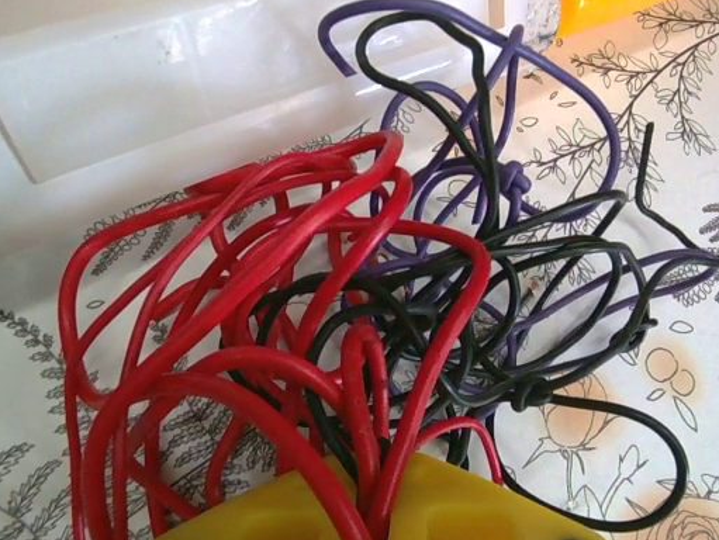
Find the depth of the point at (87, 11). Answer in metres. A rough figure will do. The point at (87, 11) sits about 0.13 metres away.
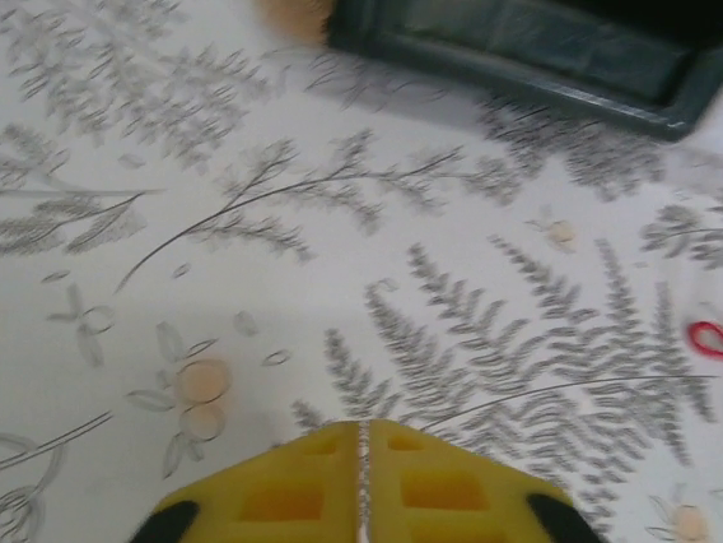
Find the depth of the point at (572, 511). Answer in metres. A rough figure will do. The point at (572, 511) sits about 0.06 metres away.
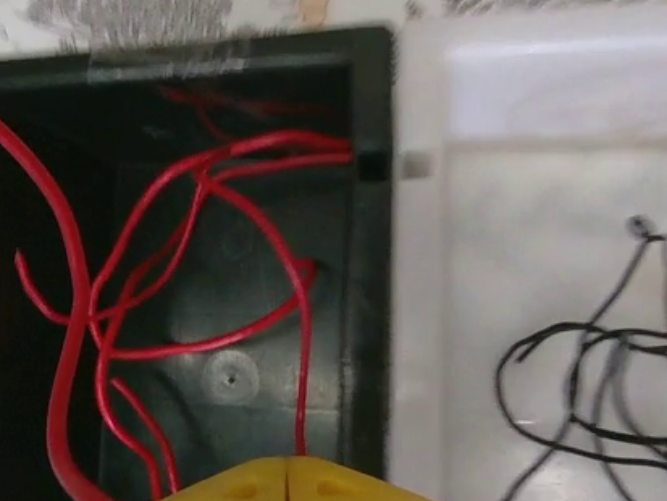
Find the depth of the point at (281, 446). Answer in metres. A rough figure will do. The point at (281, 446) sits about 0.21 metres away.
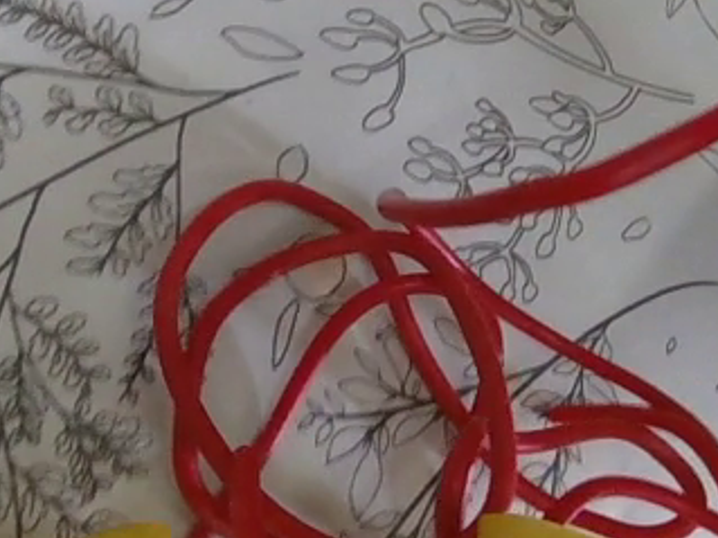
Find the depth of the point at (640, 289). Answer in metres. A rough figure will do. The point at (640, 289) sits about 0.15 metres away.
